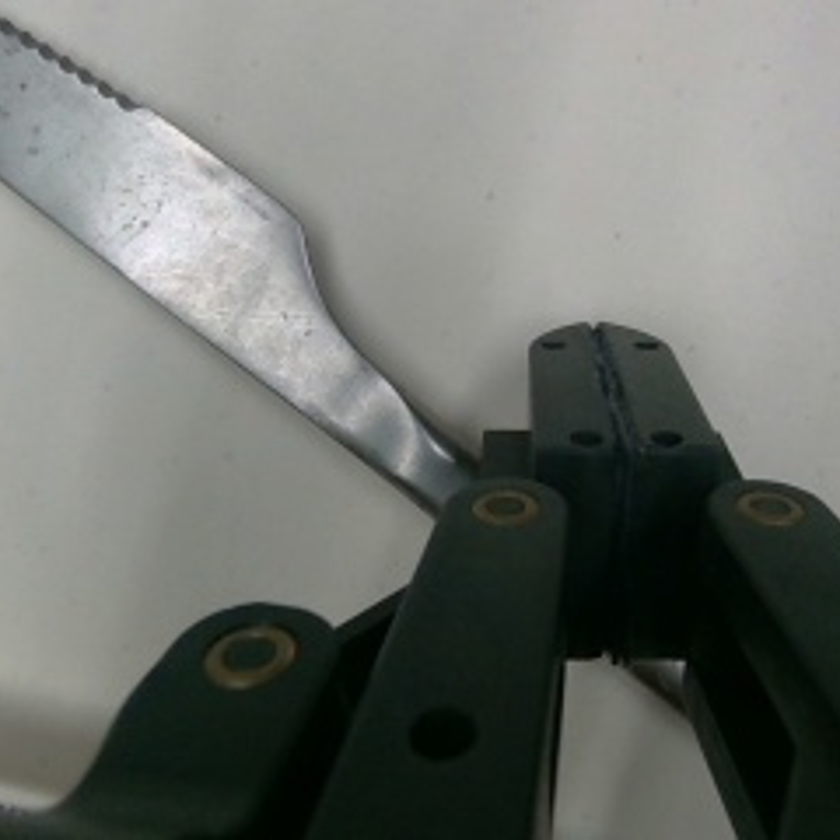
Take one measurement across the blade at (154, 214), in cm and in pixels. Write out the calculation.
Actual size ≈ 2.0 cm
Opposite edges: (116, 265), (203, 151)
Apparent size = √((203 - 116)² + (265 - 151)²) = 143 px
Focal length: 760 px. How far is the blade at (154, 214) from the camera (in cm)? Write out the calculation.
Distance from the camera = focal length · actual size / apparent size = 760 · 2.0 / 143 = 10.6 cm
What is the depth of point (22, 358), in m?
0.105
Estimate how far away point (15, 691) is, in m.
0.107
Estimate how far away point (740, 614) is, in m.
0.066
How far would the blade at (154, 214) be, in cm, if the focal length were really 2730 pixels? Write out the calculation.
Distance from the camera = focal length · actual size / apparent size = 2730 · 2.0 / 143 = 38.2 cm
